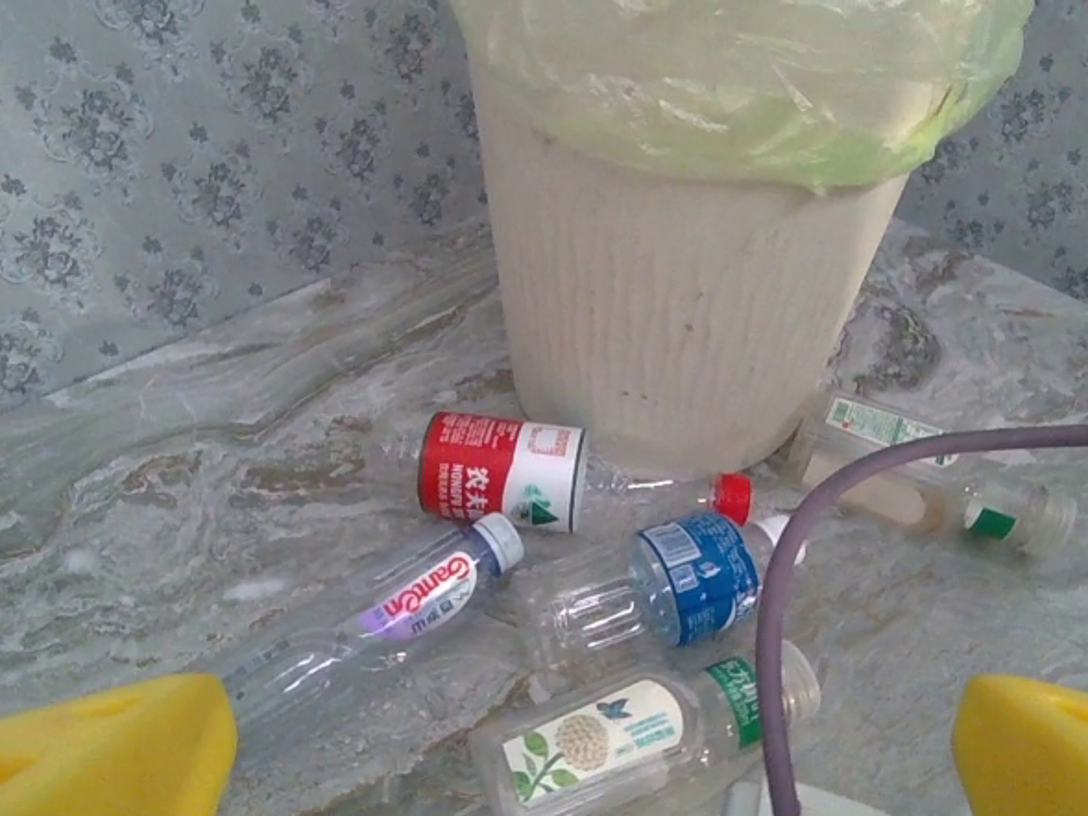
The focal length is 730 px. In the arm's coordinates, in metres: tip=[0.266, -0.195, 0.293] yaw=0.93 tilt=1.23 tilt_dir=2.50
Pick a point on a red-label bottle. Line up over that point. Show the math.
Red-label bottle: at (508, 471)
Where the gripper would land: below the picture
Offset right in the picture ≈ -0.044 m
Offset up in the picture ≈ 0.238 m
Picture right, in the arm's axes = (cos(yaw), sin(yaw)) = (cos(0.93), sin(0.93)) = (0.598, 0.802)
Picture up, in the arm's axes = (-sin(yaw), cos(yaw)) = (-0.802, 0.598)
Move = offset right × picture right + offset up × picture up = -0.044 × (0.598, 0.802) + 0.238 × (-0.802, 0.598) = (-0.217, 0.107) m
Target = tip + move = (0.266, -0.195) + (-0.217, 0.107) = (0.049, -0.088) m
Distance to move = √((-0.217)² + 0.107²) = 0.242 m
Lined up before the move (within 0.02 m)? 0.242 ≥ 0.02, so no
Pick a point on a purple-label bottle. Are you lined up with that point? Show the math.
Purple-label bottle: at (416, 600)
Where the gripper would land: below the picture
Offset right in the picture ≈ -0.084 m
Offset up in the picture ≈ 0.158 m
Picture right, in the arm's axes = (cos(yaw), sin(yaw)) = (cos(0.93), sin(0.93)) = (0.598, 0.802)
Picture up, in the arm's axes = (-sin(yaw), cos(yaw)) = (-0.802, 0.598)
Move = offset right × picture right + offset up × picture up = -0.084 × (0.598, 0.802) + 0.158 × (-0.802, 0.598) = (-0.177, 0.027) m
Target = tip + move = (0.266, -0.195) + (-0.177, 0.027) = (0.089, -0.168) m
Distance to move = √((-0.177)² + 0.027²) = 0.179 m
Lined up (within 0.02 m)? 0.179 ≥ 0.02, so no
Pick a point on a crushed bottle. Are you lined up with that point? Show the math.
Crushed bottle: at (942, 490)
Where the gripper would land: below the picture
Offset right in the picture ≈ 0.233 m
Offset up in the picture ≈ 0.273 m
Picture right, in the arm's axes = (cos(yaw), sin(yaw)) = (cos(0.93), sin(0.93)) = (0.598, 0.802)
Picture up, in the arm's axes = (-sin(yaw), cos(yaw)) = (-0.802, 0.598)
Move = offset right × picture right + offset up × picture up = 0.233 × (0.598, 0.802) + 0.273 × (-0.802, 0.598) = (-0.080, 0.350) m
Target = tip + move = (0.266, -0.195) + (-0.080, 0.350) = (0.186, 0.155) m
Distance to move = √((-0.080)² + 0.350²) = 0.359 m
Lined up (within 0.02 m)? 0.359 ≥ 0.02, so no
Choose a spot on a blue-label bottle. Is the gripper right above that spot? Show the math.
Blue-label bottle: at (675, 582)
Where the gripper would land: below the picture
Offset right in the picture ≈ 0.044 m
Offset up in the picture ≈ 0.166 m
Picture right, in the arm's axes = (cos(yaw), sin(yaw)) = (cos(0.93), sin(0.93)) = (0.598, 0.802)
Picture up, in the arm's axes = (-sin(yaw), cos(yaw)) = (-0.802, 0.598)
Move = offset right × picture right + offset up × picture up = 0.044 × (0.598, 0.802) + 0.166 × (-0.802, 0.598) = (-0.107, 0.135) m
Target = tip + move = (0.266, -0.195) + (-0.107, 0.135) = (0.159, -0.060) m
Distance to move = √((-0.107)² + 0.135²) = 0.172 m
Lined up (within 0.02 m)? 0.172 ≥ 0.02, so no
